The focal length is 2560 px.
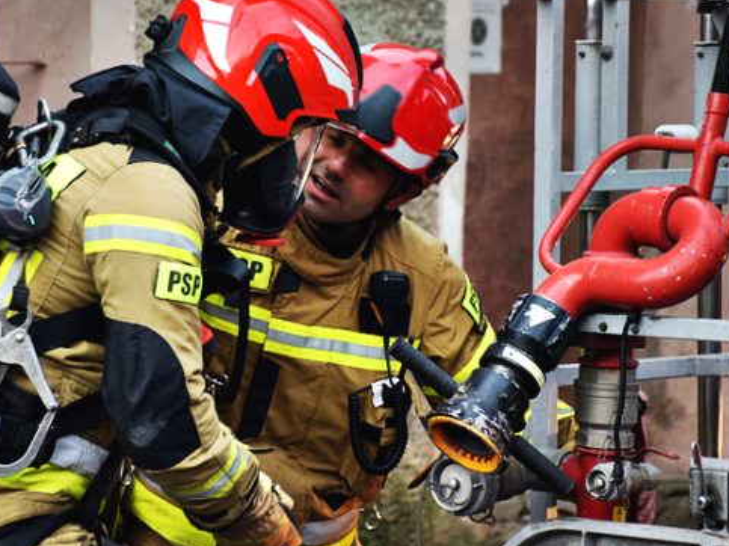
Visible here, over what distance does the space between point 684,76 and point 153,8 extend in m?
2.79

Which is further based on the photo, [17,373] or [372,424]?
[372,424]

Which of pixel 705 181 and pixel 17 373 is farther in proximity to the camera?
pixel 705 181

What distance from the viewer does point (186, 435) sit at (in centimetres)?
414

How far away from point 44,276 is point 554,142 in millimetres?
1378

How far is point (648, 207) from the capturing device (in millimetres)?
4912

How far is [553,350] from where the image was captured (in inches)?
189

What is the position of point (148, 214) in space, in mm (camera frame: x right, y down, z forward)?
(-346, -93, 4094)

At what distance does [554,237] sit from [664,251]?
0.24m

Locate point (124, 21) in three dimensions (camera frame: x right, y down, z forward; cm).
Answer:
(-80, -84, 857)

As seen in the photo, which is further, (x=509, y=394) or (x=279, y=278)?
(x=279, y=278)

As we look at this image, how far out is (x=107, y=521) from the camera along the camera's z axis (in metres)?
5.06

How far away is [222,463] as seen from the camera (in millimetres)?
4269

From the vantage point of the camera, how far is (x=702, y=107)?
592cm

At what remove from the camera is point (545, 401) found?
533cm

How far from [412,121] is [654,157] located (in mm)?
5329

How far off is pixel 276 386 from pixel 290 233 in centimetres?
34

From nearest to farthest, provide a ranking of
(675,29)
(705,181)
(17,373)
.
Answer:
(17,373) < (705,181) < (675,29)

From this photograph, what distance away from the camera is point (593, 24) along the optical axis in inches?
216

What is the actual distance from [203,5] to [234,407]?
42.8 inches

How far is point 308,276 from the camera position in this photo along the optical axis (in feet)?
18.0

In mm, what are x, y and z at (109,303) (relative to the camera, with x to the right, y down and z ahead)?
(-406, 49, 4067)

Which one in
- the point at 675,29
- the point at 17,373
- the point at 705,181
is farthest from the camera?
the point at 675,29
